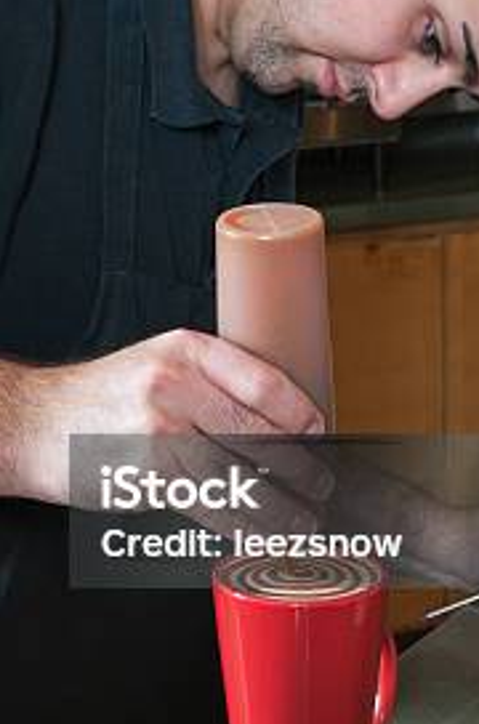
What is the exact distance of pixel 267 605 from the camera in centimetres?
84

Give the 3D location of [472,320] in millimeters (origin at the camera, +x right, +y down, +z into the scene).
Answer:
(409, -73, 3099)

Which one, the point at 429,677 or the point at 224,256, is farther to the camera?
the point at 429,677

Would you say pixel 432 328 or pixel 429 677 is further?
pixel 432 328

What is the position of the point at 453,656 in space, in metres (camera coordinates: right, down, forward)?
(0.14, 0.20, 1.21)

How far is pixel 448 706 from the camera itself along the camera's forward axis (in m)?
1.13

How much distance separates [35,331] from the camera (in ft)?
3.98

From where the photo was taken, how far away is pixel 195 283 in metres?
1.25

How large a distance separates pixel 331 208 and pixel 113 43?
174cm

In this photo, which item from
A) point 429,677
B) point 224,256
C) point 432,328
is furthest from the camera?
point 432,328

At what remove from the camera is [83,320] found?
1.22 metres

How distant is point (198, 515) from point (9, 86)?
320mm

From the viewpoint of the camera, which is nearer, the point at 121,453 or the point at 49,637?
the point at 121,453

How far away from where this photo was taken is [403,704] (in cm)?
113

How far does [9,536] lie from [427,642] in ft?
0.98

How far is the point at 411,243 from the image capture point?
3009 mm

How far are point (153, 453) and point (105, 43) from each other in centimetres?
35

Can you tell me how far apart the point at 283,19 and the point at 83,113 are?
161mm

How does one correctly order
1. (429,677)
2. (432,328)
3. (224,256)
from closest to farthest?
(224,256) < (429,677) < (432,328)

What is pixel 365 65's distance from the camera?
4.08ft

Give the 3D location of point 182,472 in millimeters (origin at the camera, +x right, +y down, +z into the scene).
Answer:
(-32, 62, 998)

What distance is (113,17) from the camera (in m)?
1.20

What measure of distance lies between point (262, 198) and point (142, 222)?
0.14 meters
